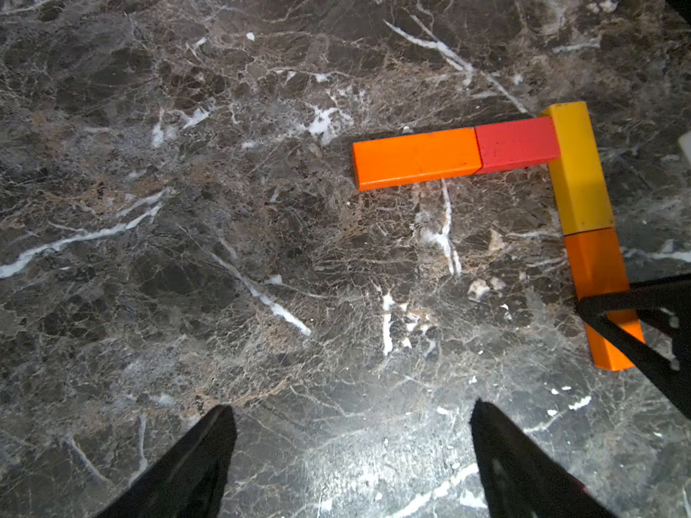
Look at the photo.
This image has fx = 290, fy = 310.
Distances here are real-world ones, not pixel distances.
**Any idea how far the point at (671, 185) is from the point at (541, 428)?**
207 mm.

**Any idea how far the point at (50, 257) is from the point at (411, 181)?**
247 mm.

**Any idea how far the point at (498, 296) is from the point at (398, 228)?**
86 mm.

**Check whether the distance from the camera to the point at (498, 296) exceeds 400 mm.**
Nope.

**From the camera, how far is the point at (411, 181)?**
205 mm.

**How far away from the viewer does the point at (50, 257) sit?**
194 mm.

